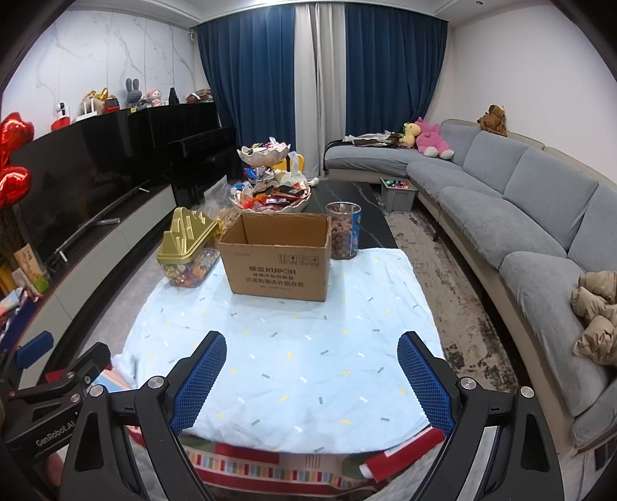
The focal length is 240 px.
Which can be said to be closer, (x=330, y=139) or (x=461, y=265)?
(x=461, y=265)

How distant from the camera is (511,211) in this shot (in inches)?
38.75

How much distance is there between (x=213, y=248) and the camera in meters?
0.67

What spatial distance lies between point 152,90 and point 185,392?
2589 mm

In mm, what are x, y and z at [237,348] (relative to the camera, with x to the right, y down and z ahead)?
(-150, 169, 444)

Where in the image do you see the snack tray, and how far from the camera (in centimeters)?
[270,200], 75.3 centimeters

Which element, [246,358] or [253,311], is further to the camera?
[253,311]

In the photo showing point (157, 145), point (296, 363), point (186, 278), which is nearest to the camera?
point (296, 363)

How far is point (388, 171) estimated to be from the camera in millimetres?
1947

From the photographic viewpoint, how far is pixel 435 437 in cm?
26.8

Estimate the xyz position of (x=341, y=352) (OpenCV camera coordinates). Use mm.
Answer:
(57, 167, 434)

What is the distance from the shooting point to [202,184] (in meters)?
2.13

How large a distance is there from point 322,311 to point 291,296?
83 mm

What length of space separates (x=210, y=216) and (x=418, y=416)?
0.83m

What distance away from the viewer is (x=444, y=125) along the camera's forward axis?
7.055 feet

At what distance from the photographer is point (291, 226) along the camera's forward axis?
0.60 metres

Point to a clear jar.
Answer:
(344, 230)

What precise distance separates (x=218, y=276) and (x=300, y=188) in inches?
17.28

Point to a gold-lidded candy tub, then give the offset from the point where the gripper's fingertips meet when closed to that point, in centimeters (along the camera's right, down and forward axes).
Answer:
(187,253), offset (-31.7, -6.8, 41.7)

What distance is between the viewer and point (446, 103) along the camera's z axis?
6.955 ft
